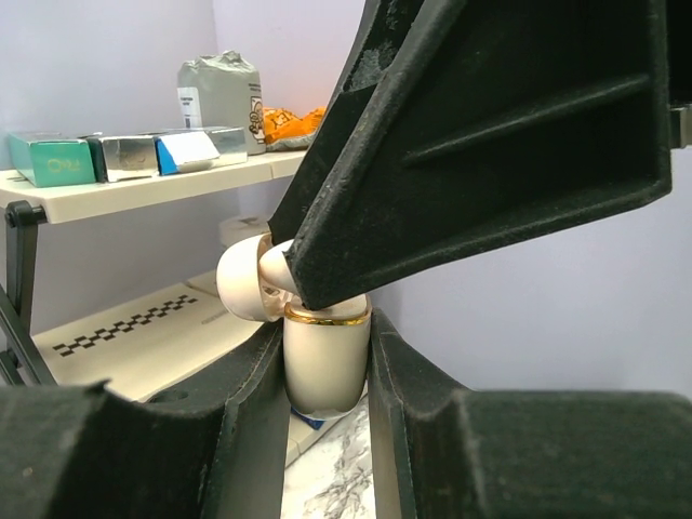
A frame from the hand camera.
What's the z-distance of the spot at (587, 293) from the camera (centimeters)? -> 66.4 cm
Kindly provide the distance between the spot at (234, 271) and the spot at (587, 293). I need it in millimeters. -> 693 mm
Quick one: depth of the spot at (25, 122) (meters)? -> 0.513 m
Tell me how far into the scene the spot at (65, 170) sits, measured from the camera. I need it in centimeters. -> 38.6 cm
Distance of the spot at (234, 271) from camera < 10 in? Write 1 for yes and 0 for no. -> 1
